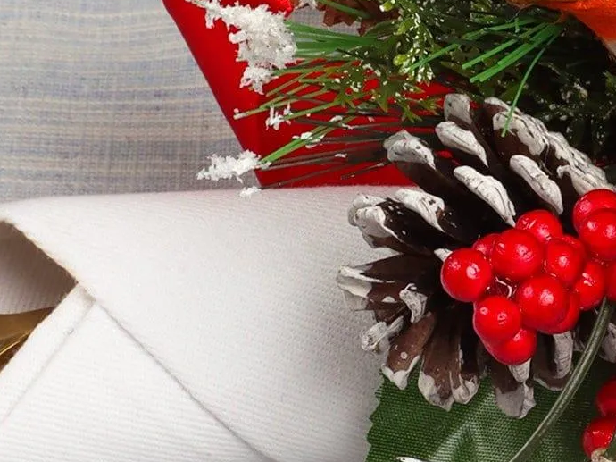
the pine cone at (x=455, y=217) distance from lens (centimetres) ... 44.9
